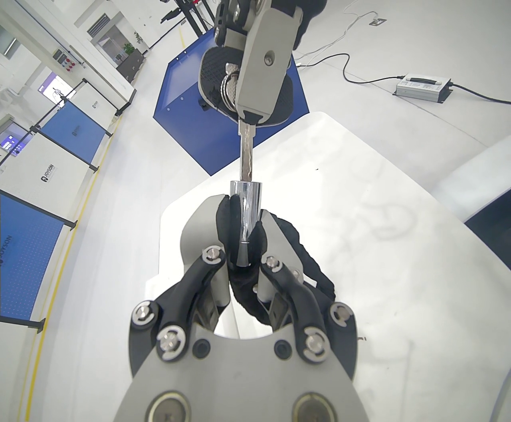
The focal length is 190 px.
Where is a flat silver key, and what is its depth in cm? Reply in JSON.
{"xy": [247, 156], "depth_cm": 11.3}
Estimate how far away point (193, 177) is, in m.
1.818
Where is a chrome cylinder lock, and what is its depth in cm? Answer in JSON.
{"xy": [246, 198], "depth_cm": 11.2}
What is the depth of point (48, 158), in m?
2.979
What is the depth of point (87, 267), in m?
2.030
